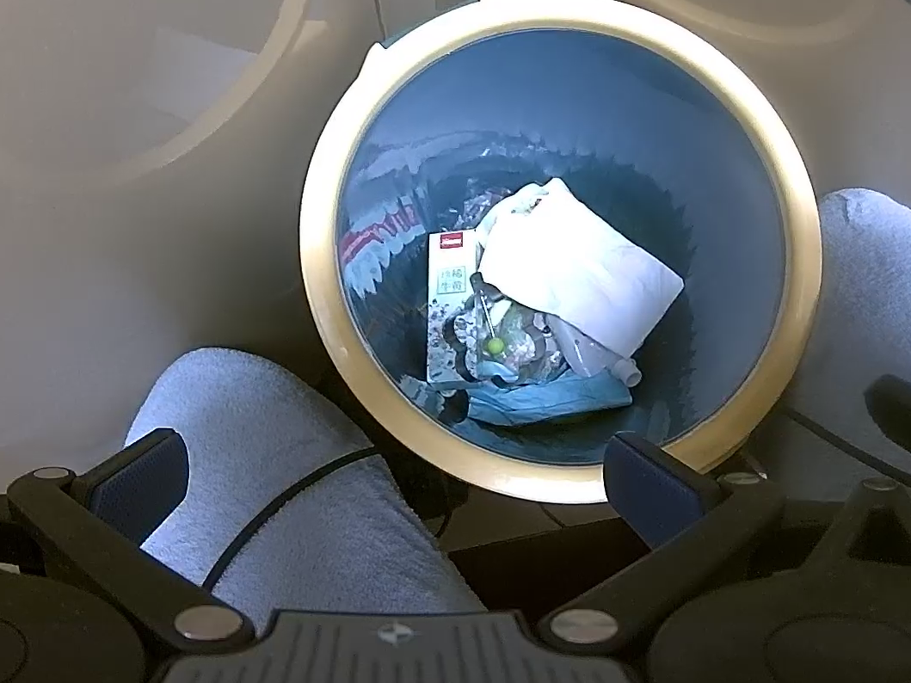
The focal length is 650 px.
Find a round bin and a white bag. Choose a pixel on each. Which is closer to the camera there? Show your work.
Round bin: pixel (324, 259), depth ≈ 33.8 cm
White bag: pixel (578, 272), depth ≈ 50.6 cm
Comparison: 33.8 < 50.6
Closer to the camera: round bin
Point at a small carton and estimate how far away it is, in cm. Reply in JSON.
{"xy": [449, 302], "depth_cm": 54.5}
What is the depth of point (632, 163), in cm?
48.2
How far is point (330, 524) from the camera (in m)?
0.26
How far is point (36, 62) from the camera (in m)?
0.18
